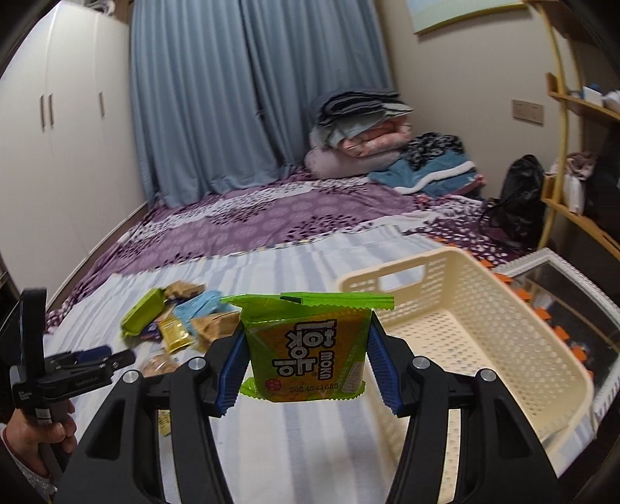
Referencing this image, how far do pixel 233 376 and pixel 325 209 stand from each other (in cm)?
96.9

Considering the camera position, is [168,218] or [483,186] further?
[168,218]

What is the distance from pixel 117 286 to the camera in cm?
67.0

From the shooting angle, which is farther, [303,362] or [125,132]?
[125,132]

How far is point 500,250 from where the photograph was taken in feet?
1.930

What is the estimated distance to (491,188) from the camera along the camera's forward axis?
35.28 inches

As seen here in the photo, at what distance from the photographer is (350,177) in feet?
4.451

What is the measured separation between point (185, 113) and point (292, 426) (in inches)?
66.24

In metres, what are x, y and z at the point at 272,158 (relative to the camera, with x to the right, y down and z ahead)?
(-0.234, -0.620, 1.424)

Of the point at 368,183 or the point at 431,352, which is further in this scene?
the point at 368,183

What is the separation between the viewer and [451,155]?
1010 mm

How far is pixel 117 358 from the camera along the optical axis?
0.601ft

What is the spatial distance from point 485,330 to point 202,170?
1658 millimetres

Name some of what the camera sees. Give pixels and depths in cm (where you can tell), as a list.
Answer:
- white-framed glass box (562, 279)
- wooden shelf (581, 217)
- small green snack packet (306, 349): 10.4 cm
- cream perforated basket (465, 330): 28.2 cm

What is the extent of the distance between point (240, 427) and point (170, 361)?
154 millimetres

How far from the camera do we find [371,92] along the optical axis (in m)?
1.067

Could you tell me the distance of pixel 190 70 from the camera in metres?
1.033

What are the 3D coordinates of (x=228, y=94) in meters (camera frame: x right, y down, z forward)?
(-0.512, -1.015, 1.189)
